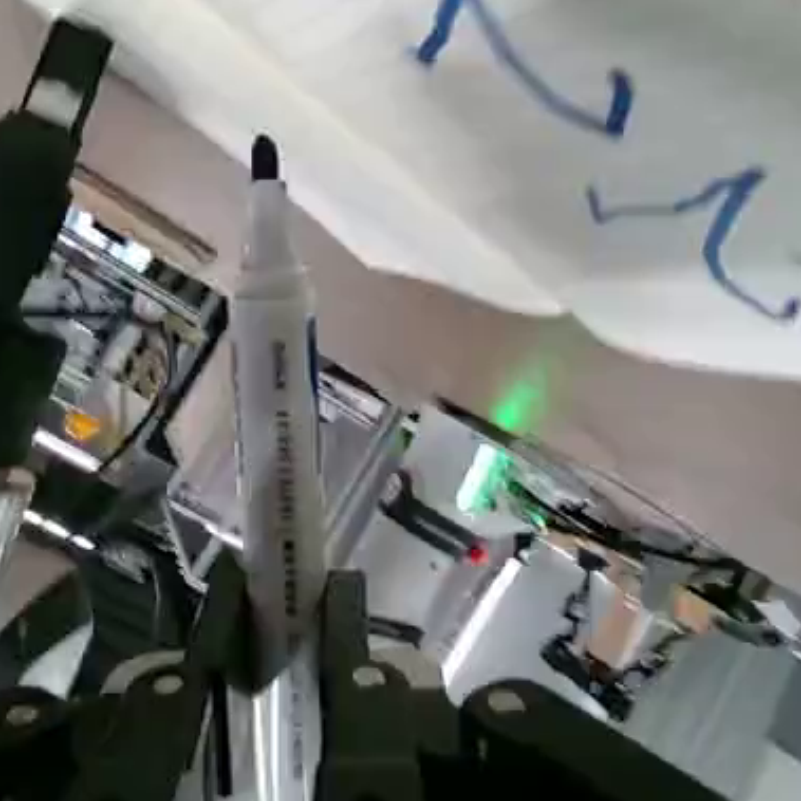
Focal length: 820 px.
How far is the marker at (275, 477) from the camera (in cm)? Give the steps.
Real span ≈ 1.3 cm
Endpoints: (239, 479), (317, 475)
Apparent span = sqrt((317 - 239)^2 + (479 - 475)^2) = 78 px
Depth = focal length * real span / apparent span = 820 * 1.3 / 78 = 13.7 cm
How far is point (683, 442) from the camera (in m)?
0.41
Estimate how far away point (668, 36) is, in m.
0.12
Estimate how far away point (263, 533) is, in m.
0.14
